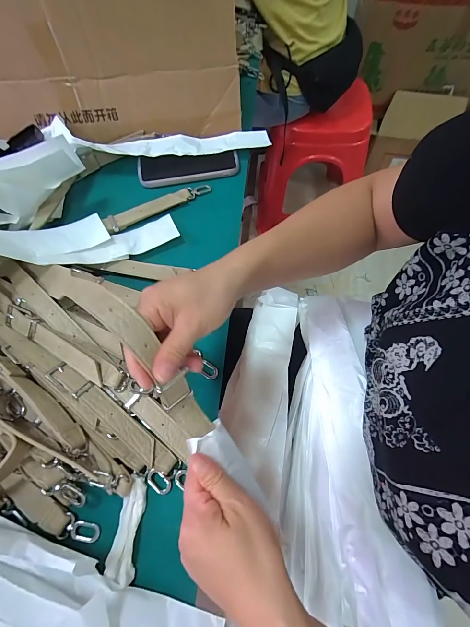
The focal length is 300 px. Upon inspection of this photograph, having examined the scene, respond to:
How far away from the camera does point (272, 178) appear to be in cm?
112.1

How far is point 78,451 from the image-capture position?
324 millimetres

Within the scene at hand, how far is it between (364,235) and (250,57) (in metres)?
0.62

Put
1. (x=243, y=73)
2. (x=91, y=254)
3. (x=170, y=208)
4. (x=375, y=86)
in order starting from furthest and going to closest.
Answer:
(x=375, y=86) > (x=243, y=73) > (x=170, y=208) > (x=91, y=254)

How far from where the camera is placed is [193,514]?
0.22 m

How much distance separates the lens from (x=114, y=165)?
542 millimetres

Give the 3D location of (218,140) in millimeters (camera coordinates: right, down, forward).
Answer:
(-30, -314, 541)

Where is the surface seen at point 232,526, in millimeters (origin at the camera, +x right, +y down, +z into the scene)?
(-2, 151, 210)

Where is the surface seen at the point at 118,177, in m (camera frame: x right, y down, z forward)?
(-0.208, -0.242, 0.533)

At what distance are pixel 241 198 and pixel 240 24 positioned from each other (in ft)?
1.62

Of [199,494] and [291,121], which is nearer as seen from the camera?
[199,494]

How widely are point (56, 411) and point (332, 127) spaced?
104.3 centimetres

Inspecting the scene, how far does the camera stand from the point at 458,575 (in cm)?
18.9

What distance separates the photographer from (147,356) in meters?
0.23

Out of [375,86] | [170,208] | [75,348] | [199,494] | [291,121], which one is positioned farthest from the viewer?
[375,86]

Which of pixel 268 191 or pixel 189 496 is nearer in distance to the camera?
pixel 189 496

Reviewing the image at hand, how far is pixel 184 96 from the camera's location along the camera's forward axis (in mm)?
514

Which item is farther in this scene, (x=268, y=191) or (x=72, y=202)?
(x=268, y=191)

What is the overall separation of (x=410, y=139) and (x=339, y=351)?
4.090 feet

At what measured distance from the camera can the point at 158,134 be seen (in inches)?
21.43

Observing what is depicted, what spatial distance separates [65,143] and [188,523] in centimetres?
48.8

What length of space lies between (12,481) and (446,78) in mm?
1620

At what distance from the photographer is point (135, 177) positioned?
52.4 centimetres
